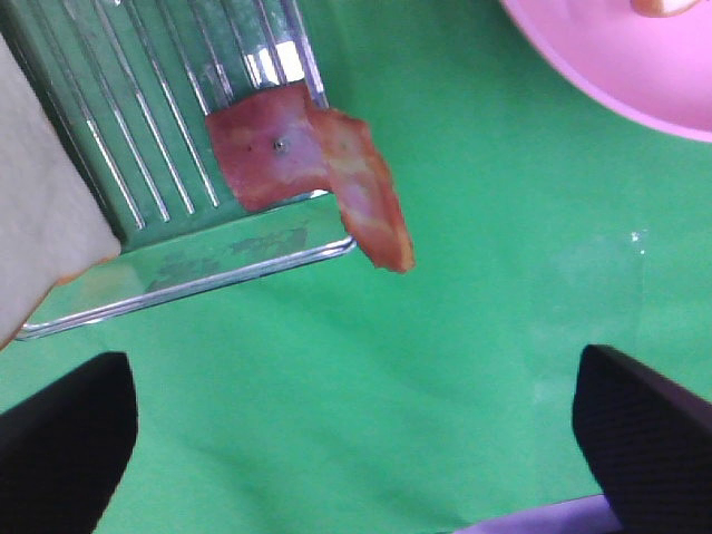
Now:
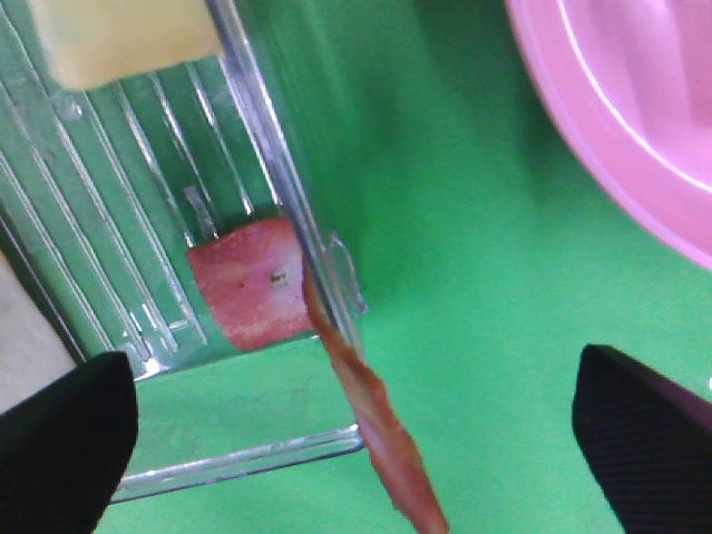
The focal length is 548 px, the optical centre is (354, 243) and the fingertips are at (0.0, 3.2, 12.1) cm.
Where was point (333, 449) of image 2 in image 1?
[328, 256]
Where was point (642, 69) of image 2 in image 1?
out of view
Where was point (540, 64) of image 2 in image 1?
out of view
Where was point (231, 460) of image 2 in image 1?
[246, 270]
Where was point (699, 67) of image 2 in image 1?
out of view
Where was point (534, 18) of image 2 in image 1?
out of view
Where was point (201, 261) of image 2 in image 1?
[216, 125]
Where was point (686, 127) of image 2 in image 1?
[601, 13]
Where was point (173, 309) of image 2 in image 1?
[191, 175]
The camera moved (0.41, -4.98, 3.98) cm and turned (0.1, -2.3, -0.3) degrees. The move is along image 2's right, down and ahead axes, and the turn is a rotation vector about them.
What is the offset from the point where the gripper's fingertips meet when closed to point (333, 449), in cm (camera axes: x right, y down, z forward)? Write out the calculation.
In image 1: (328, 256)
Lens distortion: small
Without the rotation = (328, 256) rotated by (-0.1, 2.3, 0.3) degrees = (350, 257)
Shift in y = 257 - 449 = -192 px
Pixels from centre = 257 - 243 = 14 px
Depth = (focal length * move down - pixels from centre * move ahead) / shift = (548 * (-4.98) - 14 * 3.98) / (-192) = (-2729.04 - 55.72) / (-192) = -2784.76 / (-192) = 14.5 cm
Right of the camera = (x - centre x) * depth / focal length = (333 - 354) * 14.5 / 548 = -0.6 cm
Down from the camera = (y - centre y) * depth / focal length = (449 - 243) * 14.5 / 548 = 5.5 cm
From the fingertips = (right, down, depth) - fingertips = (-0.6, 5.5, 14.5) - (0.0, 3.2, 12.1) = (-0.6, 2.3, 2.4) cm
Would closing now pinch that exact spot? no
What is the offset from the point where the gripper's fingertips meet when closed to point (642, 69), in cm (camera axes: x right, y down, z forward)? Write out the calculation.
In image 1: out of view, so can't triangulate
Estimated depth ~ 14.6 cm
Right of the camera = (x - centre x) * depth / focal length = (642 - 354) * 14.6 / 548 = 7.7 cm
Down from the camera = (y - centre y) * depth / focal length = (69 - 243) * 14.6 / 548 = -4.6 cm
From the fingertips = (right, down, depth) - fingertips = (7.7, -4.6, 14.6) - (0.0, 3.2, 12.1) = (7.7, -7.8, 2.5) cm
Would closing now pinch that exact spot? no
